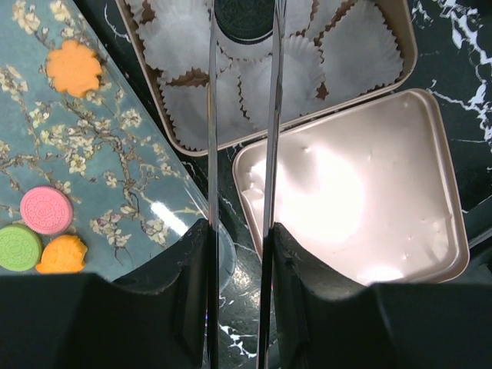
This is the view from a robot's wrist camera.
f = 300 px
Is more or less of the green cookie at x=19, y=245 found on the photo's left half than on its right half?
more
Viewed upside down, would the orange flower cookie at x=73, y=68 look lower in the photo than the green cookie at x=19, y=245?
yes
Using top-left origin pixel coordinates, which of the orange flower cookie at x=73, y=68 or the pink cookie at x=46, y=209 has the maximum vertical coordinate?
the pink cookie
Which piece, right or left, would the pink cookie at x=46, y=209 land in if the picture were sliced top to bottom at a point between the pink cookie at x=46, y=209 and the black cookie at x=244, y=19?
left
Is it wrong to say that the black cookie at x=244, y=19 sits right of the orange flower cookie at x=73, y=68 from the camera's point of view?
no
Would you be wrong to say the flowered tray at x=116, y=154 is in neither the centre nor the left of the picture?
yes
